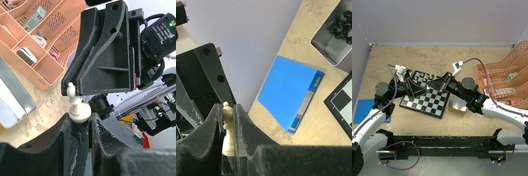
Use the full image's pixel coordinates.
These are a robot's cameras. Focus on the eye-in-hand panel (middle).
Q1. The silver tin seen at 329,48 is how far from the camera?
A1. 49.6cm.

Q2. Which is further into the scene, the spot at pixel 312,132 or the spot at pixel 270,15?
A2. The spot at pixel 270,15.

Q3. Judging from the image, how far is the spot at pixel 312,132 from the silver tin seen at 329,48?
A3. 19.2cm.

